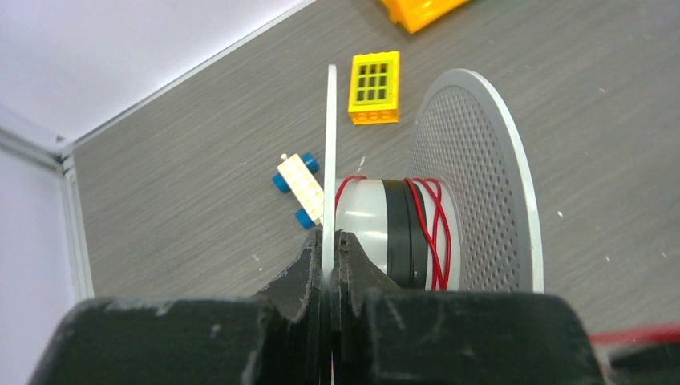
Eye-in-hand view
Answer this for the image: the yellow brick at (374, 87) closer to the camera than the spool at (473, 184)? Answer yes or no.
No.

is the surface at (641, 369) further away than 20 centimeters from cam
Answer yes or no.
No.

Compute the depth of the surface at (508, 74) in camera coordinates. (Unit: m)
The depth is 0.462 meters.

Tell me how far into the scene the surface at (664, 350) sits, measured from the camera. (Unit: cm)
The surface at (664, 350) sits about 9.9 centimeters away.

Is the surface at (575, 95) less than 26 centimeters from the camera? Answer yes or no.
No.

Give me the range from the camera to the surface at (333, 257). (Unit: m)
About 0.106 meters.

